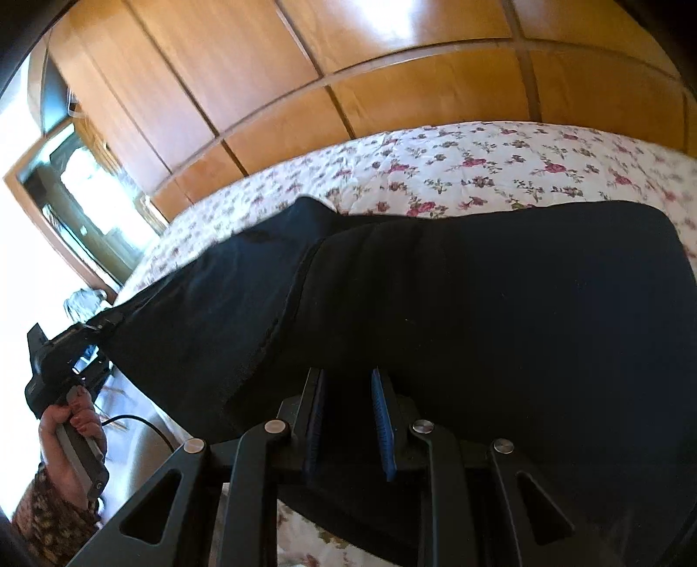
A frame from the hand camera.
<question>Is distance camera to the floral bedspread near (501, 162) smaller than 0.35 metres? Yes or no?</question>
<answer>yes</answer>
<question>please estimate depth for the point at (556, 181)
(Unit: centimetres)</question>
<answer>approximately 19 centimetres</answer>
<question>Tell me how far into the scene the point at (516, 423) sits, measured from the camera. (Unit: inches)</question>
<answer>approximately 4 inches</answer>
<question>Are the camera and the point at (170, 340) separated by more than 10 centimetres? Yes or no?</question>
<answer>yes</answer>
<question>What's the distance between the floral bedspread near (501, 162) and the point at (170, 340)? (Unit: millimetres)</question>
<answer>approximately 382 millimetres</answer>
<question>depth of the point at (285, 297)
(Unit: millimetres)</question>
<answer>approximately 162 millimetres</answer>
